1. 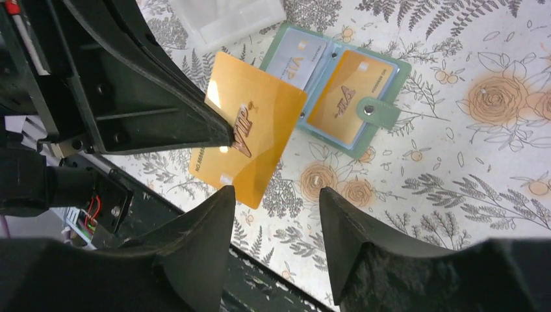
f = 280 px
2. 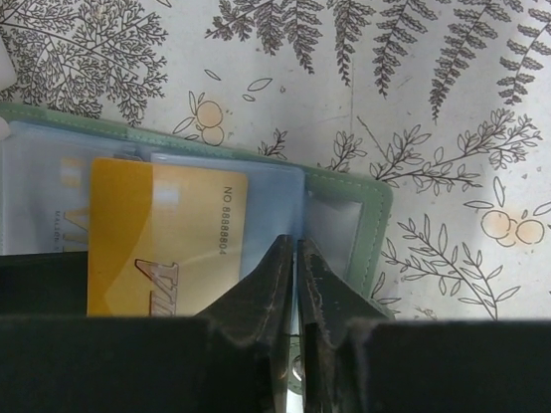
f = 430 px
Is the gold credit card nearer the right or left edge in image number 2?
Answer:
Left.
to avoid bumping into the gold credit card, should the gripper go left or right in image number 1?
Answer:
Left.
